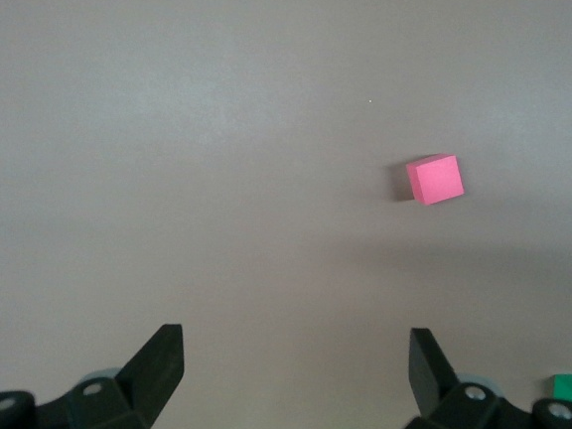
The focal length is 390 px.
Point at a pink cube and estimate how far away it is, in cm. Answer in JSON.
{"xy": [435, 177], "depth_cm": 55.4}
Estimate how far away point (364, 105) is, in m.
0.596
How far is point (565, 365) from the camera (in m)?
0.672
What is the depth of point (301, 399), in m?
0.677
